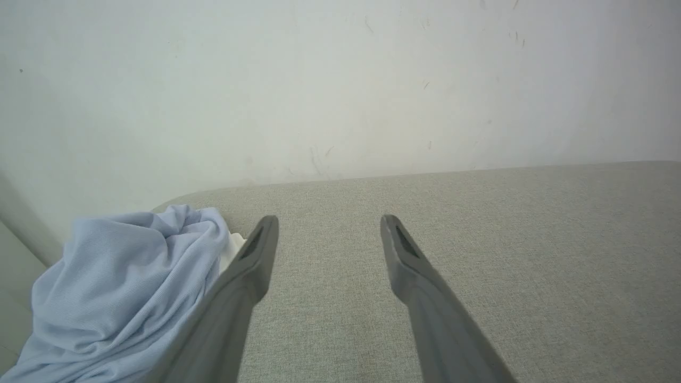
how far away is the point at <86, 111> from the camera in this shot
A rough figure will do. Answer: Approximately 0.51 metres.
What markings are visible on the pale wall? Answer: The wall bears several small, thin, dark scuffs or scratches.
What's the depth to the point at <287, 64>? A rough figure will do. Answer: Approximately 0.49 metres.
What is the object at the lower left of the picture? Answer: It is a crumpled piece of light blue cloth.
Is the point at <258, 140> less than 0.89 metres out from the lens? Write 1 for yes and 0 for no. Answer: 1
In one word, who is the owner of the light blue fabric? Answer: Unknown
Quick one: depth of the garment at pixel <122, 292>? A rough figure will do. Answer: Approximately 0.19 metres.
